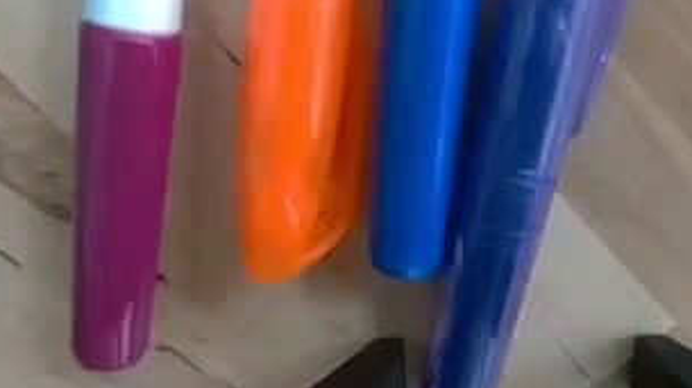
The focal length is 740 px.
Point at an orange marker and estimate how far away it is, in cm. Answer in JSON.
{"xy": [311, 41], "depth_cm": 8.9}
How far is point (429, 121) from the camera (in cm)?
9.0
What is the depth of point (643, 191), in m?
0.105
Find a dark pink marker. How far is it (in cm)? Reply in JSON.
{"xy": [130, 76], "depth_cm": 9.0}
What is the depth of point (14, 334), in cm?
11.7
